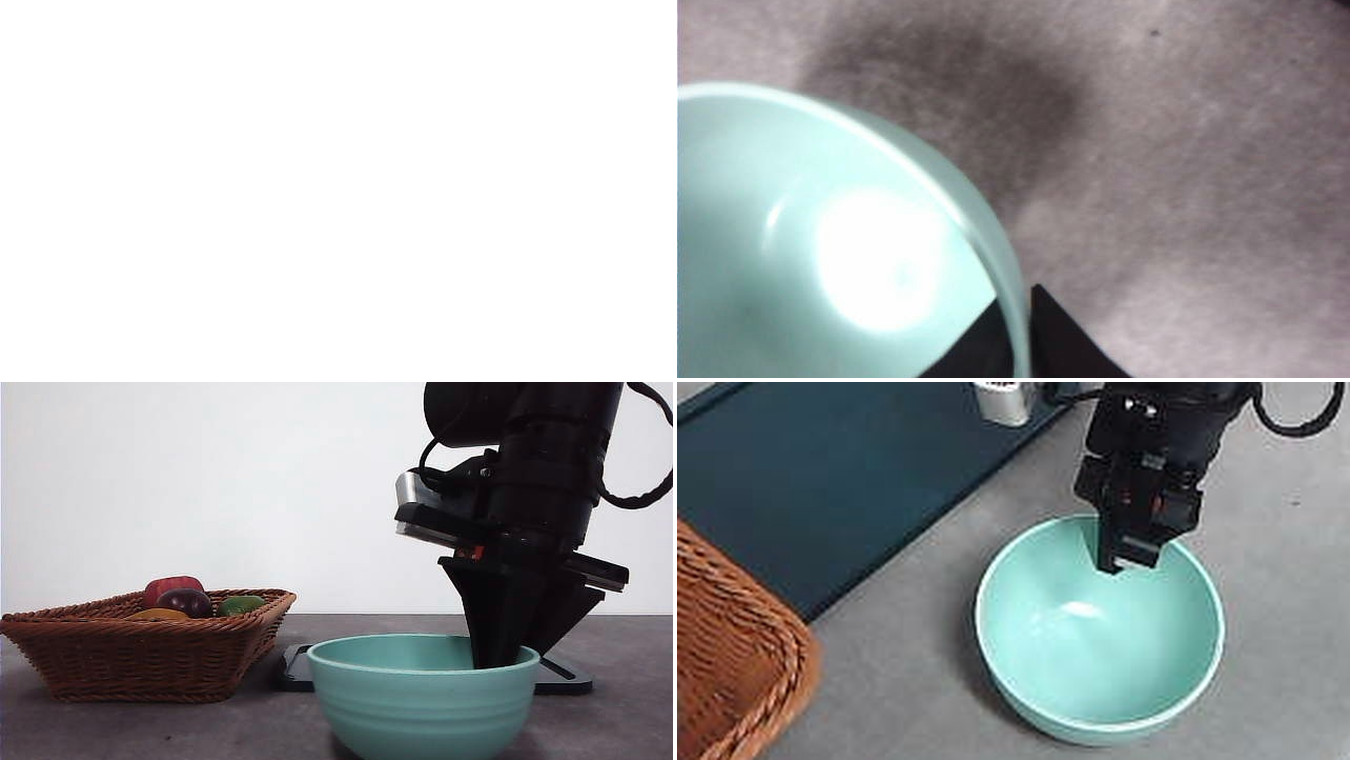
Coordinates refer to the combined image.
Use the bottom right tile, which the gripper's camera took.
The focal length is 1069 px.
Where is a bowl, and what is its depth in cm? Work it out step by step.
Position in the image: (1100, 631)
Opposite edges: (975, 597), (1216, 671)
Span in the image = √((1216 − 975)² + (671 − 597)²) = 252 px
Real span ≈ 12.1 cm
Depth = focal length × real span / span in the image = 1069 × 12.1 / 252 = 51.3 cm
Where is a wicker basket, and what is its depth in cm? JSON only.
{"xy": [704, 600], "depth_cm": 50.3}
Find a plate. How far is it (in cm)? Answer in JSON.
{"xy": [845, 435], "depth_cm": 64.2}
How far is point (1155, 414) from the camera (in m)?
0.465
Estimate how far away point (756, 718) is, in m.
0.456
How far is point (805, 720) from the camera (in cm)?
52.2
